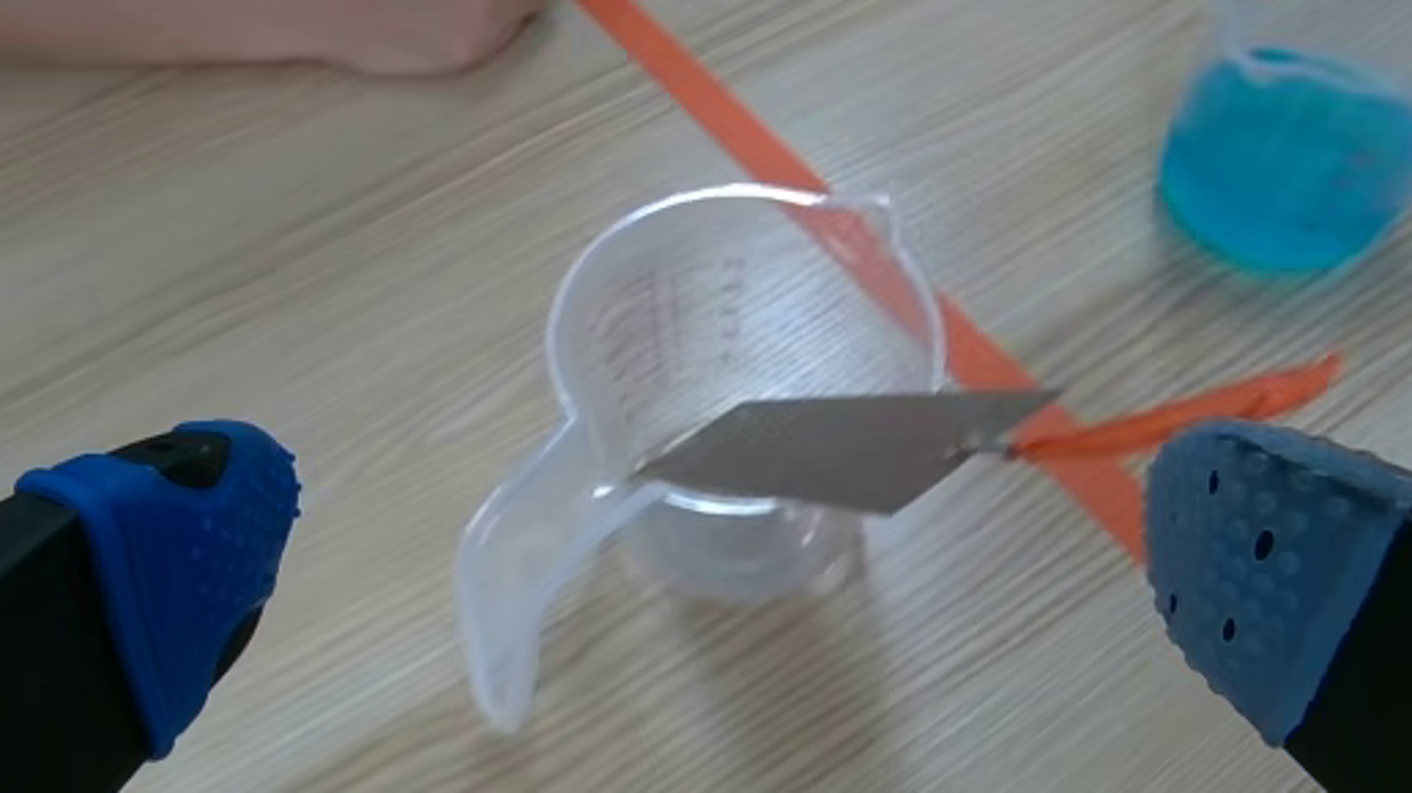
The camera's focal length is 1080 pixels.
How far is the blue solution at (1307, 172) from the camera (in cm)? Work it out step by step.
Actual size ~ 7.1 cm
Edge pixels: (1181, 115), (1400, 214)
Size in the image = sqrt((1400 - 1181)**2 + (214 - 115)**2) = 240 px
Distance = focal length * actual size / size in the image = 1080 * 7.1 / 240 = 31.9 cm
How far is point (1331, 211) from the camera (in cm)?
32.5
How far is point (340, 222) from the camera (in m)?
0.403
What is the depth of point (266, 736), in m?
0.300
